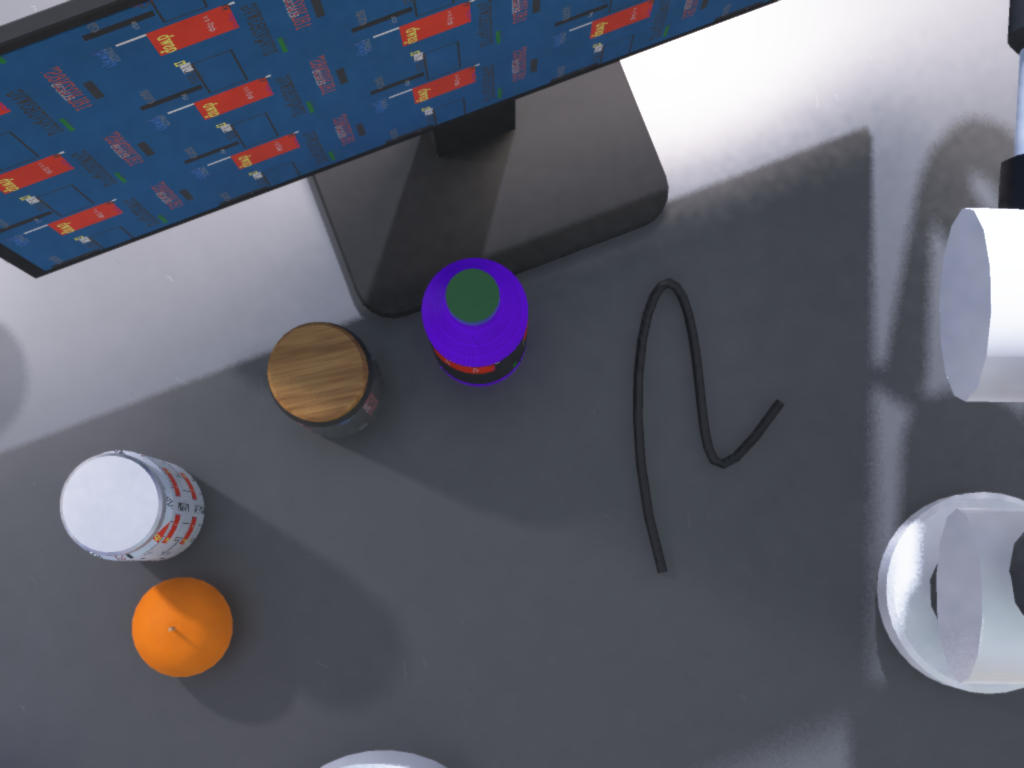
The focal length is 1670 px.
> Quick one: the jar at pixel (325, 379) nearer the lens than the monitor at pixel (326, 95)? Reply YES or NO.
NO
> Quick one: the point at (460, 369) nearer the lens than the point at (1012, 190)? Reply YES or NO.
NO
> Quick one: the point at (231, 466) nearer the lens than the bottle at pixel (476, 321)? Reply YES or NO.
NO
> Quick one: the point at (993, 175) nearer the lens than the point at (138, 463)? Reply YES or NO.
NO
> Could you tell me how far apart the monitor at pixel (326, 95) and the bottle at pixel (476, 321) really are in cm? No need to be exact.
15 centimetres
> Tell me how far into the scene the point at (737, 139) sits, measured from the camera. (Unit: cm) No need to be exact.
112 centimetres
